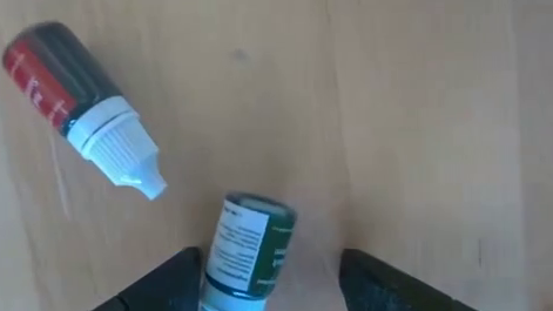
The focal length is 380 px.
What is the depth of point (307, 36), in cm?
10.0
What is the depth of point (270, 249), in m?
0.089
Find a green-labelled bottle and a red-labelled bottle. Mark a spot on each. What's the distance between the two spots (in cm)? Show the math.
Green-labelled bottle: pixel (243, 268), depth ≈ 9.0 cm
Red-labelled bottle: pixel (73, 90), depth ≈ 8.9 cm
Difference across the image ≈ 5.7 cm
Depth difference = 9.0 - 8.9 = 0.1 cm
Total distance = √(difference across the image² + depth difference²) = √(5.7² + 0.1²) = 5.7 cm
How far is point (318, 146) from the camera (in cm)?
10.3
